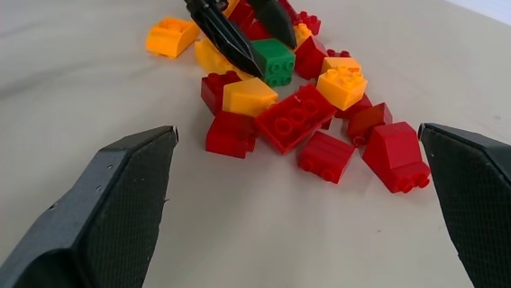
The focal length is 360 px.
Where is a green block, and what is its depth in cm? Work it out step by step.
Position in the image: (273, 62)
Edge pixels: (269, 39), (285, 84)
Apparent size = √((285 - 269)² + (84 - 39)²) = 48 px
Actual size ≈ 4.5 cm
Depth = focal length · actual size / apparent size = 360 · 4.5 / 48 = 33.8 cm
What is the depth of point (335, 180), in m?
0.241
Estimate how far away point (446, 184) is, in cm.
8.9
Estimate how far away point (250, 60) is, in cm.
29.3
